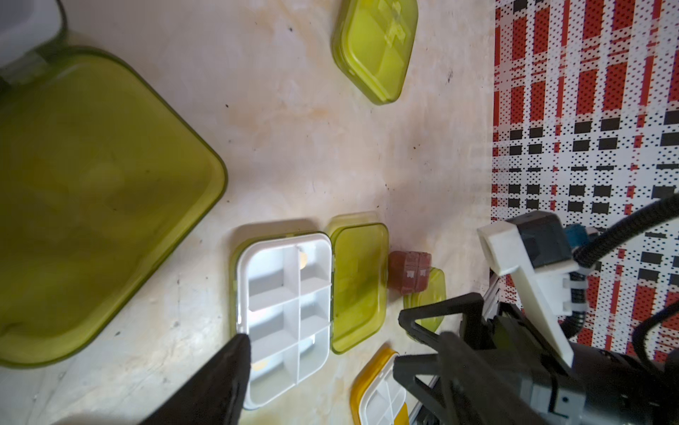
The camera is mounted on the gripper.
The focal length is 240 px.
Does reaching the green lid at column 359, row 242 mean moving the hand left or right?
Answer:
Right.
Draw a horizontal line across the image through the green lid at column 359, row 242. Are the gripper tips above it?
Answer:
No.
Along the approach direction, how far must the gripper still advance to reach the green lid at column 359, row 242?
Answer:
10.8 cm.
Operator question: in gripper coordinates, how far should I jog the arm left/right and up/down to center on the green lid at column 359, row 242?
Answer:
Right: 1.5 cm, down: 2.8 cm.
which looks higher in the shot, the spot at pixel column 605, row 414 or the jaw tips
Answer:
The jaw tips.
